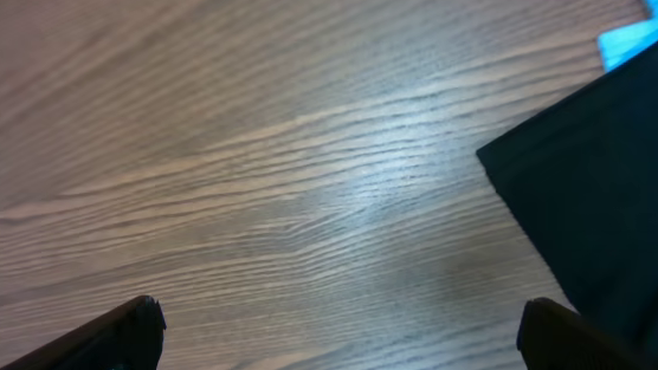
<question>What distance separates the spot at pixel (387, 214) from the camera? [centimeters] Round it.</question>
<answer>Somewhere near 26 centimeters.</answer>
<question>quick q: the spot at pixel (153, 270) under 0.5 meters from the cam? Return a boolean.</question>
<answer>true</answer>
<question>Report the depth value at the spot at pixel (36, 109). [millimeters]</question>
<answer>I'd say 339 millimeters.</answer>
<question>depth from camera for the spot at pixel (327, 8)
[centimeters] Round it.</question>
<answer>27 centimeters.</answer>
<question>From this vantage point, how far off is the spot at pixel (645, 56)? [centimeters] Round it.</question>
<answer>That's 21 centimeters.</answer>
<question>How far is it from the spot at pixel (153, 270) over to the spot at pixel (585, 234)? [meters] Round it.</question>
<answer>Just about 0.31 meters.</answer>
